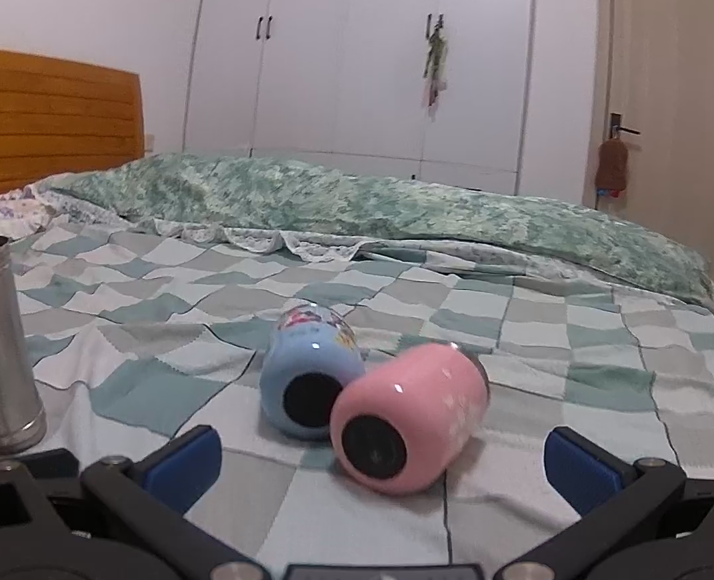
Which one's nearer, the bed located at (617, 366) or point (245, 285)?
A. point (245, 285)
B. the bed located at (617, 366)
B. the bed located at (617, 366)
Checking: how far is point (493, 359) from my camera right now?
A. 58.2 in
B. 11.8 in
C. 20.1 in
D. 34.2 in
C. 20.1 in
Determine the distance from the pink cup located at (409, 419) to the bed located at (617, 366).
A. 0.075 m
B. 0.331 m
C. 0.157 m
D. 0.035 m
B. 0.331 m
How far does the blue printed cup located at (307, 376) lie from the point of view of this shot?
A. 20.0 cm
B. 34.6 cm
B. 34.6 cm
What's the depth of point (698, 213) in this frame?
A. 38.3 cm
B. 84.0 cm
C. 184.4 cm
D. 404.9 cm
C. 184.4 cm
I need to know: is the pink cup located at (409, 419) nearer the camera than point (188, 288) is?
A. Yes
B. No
A. Yes
